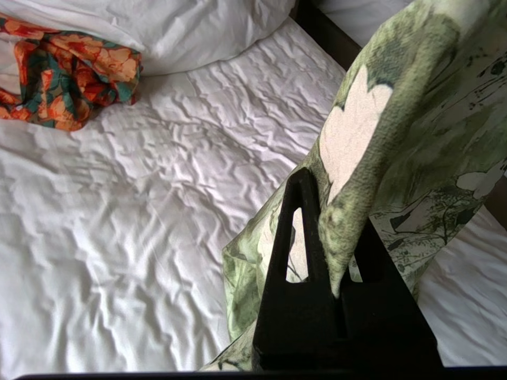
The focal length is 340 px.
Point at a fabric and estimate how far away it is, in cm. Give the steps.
Position in the image: (35, 74)
Opposite edges: (28, 122), (46, 28)
Size in the image = √((46 − 28)² + (122 − 28)²) = 96 px
True size ≈ 20.6 cm
Depth = focal length × true size / size in the image = 340 × 20.6 / 96 = 73.0 cm
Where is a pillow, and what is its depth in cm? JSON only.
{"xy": [187, 33], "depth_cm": 83.2}
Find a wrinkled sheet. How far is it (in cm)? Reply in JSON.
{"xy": [98, 212], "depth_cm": 61.3}
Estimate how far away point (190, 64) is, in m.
0.885
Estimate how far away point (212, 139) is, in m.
0.770
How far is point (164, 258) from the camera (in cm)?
58.8
